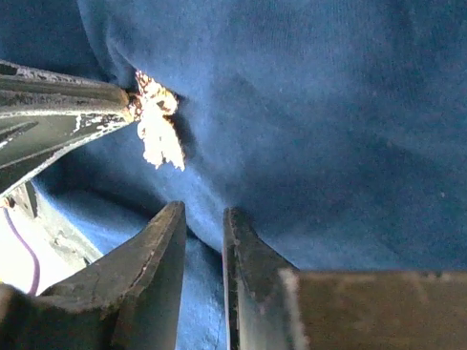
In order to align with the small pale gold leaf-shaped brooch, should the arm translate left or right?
Left, as far as I can tell.
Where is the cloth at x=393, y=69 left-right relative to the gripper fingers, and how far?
That's 4.0cm to the right.
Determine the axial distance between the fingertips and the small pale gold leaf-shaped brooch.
3.0cm ahead.
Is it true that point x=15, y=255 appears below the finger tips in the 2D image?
Yes.
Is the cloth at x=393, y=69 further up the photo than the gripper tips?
Yes.
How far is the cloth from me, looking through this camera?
The cloth sits about 8.0cm away.
